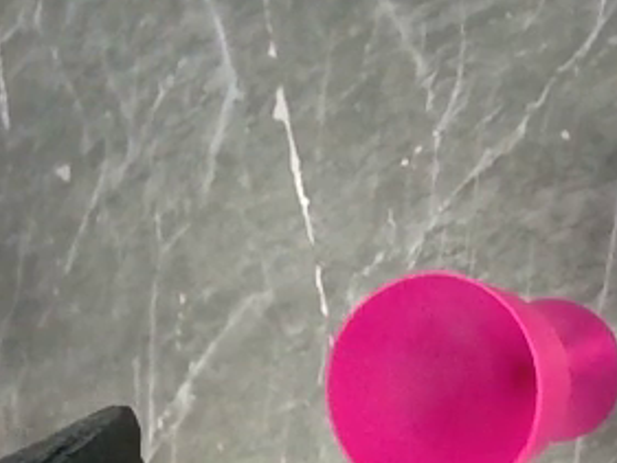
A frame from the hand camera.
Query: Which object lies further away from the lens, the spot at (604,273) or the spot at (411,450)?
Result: the spot at (604,273)
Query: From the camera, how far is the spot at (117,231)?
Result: 60.1 cm
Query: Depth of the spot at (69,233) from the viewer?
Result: 62.3 cm
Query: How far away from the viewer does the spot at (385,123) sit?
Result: 50.5 cm
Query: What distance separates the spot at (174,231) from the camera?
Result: 57.6 cm
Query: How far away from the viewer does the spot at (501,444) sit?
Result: 33.6 cm
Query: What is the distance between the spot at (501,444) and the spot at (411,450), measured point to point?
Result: 3.9 cm
